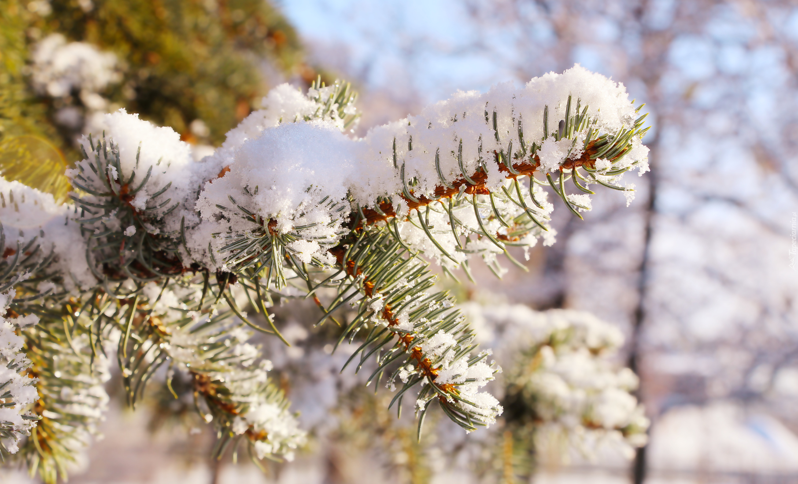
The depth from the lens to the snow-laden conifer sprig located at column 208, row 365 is 0.21 m.
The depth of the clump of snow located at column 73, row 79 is 0.43 m.
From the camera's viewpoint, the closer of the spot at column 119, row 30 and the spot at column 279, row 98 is the spot at column 279, row 98.
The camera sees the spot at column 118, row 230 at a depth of 0.18 m.
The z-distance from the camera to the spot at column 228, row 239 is 0.16 m.
